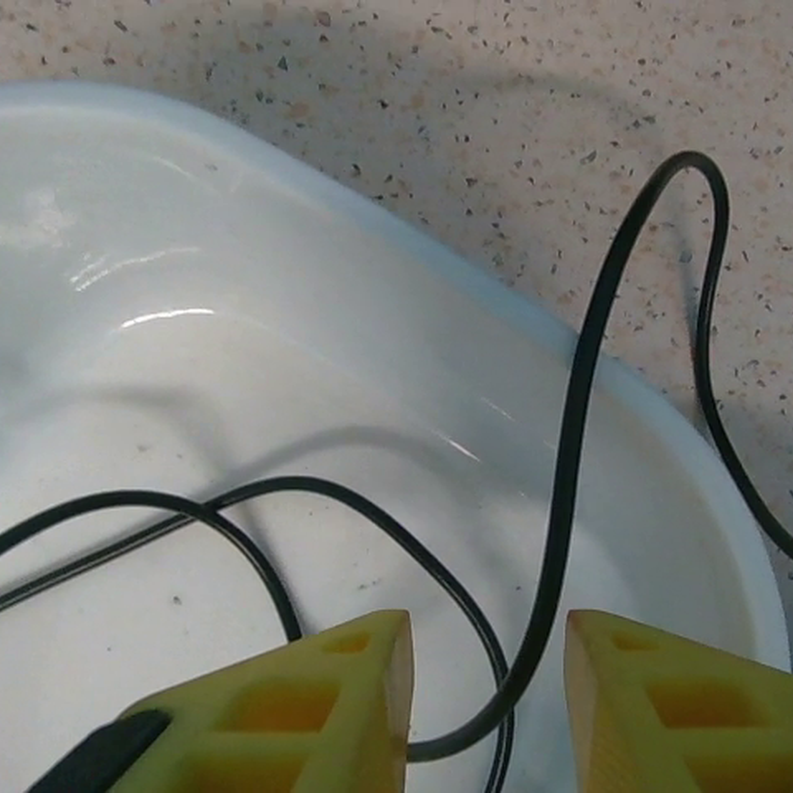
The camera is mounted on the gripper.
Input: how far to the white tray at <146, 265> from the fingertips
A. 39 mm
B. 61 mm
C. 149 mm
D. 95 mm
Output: D.
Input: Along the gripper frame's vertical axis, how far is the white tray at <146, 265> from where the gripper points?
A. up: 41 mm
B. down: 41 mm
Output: A.
